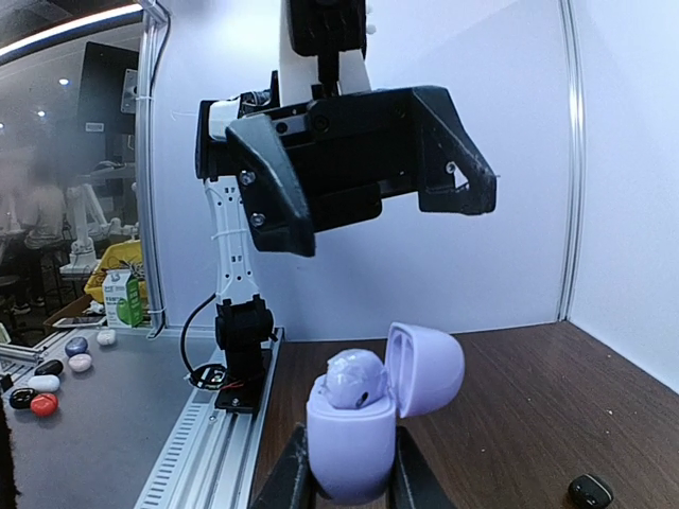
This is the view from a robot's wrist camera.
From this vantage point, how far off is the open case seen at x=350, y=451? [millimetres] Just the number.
67
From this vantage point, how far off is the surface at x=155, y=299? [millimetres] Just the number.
734
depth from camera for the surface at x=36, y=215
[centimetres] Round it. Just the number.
252
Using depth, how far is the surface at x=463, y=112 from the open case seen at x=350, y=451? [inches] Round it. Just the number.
31
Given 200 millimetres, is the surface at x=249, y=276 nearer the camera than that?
no
